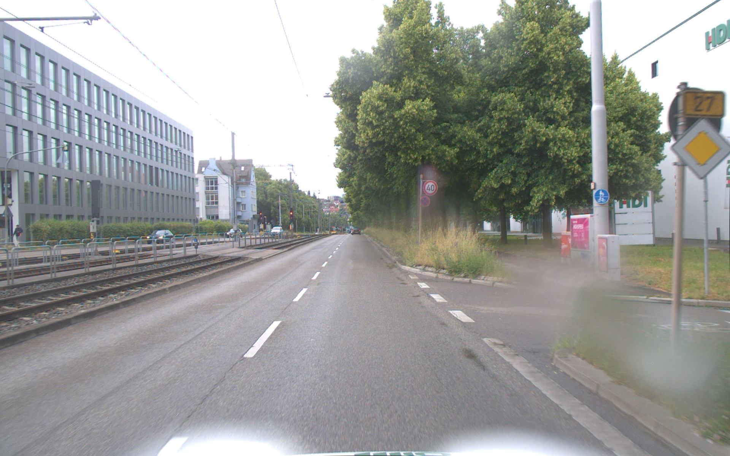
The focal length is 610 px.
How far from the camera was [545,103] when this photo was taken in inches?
1132

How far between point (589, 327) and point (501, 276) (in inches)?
394

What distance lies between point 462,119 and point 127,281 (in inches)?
726

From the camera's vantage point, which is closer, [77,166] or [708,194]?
[708,194]

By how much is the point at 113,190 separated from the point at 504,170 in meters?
57.3

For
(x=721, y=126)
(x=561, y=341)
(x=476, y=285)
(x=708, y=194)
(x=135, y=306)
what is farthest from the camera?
(x=476, y=285)

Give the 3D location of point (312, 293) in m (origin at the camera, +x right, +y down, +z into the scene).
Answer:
(-1.39, 1.58, 14.61)

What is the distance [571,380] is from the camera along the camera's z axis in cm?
640

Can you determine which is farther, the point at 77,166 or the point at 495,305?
the point at 77,166

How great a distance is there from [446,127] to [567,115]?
19.2 feet

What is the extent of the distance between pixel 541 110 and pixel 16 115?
45.1 metres

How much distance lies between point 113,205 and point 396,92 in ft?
180

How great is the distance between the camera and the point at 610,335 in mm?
6519

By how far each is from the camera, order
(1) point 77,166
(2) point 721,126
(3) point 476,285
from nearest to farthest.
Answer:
(2) point 721,126, (3) point 476,285, (1) point 77,166

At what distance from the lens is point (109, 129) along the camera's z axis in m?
72.5

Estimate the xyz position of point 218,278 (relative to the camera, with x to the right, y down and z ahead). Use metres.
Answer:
(-4.76, 1.61, 19.18)

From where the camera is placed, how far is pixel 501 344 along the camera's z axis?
837 centimetres

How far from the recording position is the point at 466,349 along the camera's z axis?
8002 millimetres

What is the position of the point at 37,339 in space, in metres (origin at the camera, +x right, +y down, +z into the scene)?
(-4.69, 1.55, 8.63)

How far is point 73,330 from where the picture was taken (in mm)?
9449

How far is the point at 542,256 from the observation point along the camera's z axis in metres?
25.5

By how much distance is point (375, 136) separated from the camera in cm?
2741

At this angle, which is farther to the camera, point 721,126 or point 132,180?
point 132,180
